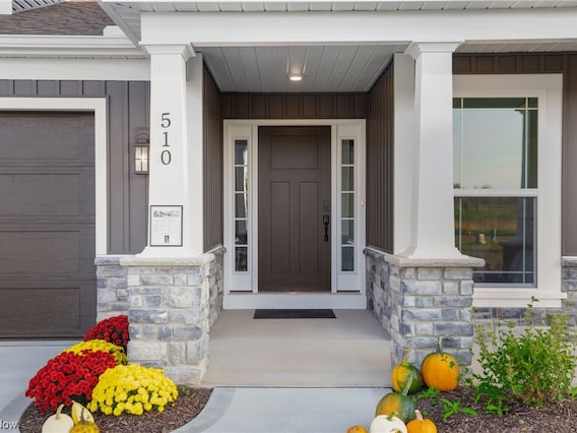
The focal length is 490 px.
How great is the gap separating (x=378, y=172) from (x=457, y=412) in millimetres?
2836

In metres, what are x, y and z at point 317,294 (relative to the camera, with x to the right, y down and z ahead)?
(0.35, 0.93, 5.86)

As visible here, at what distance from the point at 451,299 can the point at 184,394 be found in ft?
6.56

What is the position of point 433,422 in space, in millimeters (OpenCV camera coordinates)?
(854, 1213, 2895)

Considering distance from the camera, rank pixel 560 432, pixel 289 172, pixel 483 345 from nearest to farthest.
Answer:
1. pixel 560 432
2. pixel 483 345
3. pixel 289 172

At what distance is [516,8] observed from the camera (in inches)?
140

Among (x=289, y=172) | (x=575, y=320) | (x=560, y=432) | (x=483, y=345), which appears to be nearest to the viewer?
(x=560, y=432)

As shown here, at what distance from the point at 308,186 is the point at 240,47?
2397 mm

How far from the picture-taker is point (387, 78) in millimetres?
4771

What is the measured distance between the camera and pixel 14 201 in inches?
196

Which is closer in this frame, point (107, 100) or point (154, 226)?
point (154, 226)

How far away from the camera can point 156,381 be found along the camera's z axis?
315cm

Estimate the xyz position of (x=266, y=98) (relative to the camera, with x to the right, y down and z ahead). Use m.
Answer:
(-0.26, -1.42, 5.89)

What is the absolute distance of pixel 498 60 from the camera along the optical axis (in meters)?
4.71

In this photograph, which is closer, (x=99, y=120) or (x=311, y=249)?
(x=99, y=120)

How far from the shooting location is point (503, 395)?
9.74ft

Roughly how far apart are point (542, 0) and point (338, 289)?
3.68 meters

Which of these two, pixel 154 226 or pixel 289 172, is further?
pixel 289 172

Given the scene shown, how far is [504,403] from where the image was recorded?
2.99m

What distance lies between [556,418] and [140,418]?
2424mm

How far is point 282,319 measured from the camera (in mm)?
5305

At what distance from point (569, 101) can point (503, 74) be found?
690mm

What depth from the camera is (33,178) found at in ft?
16.3
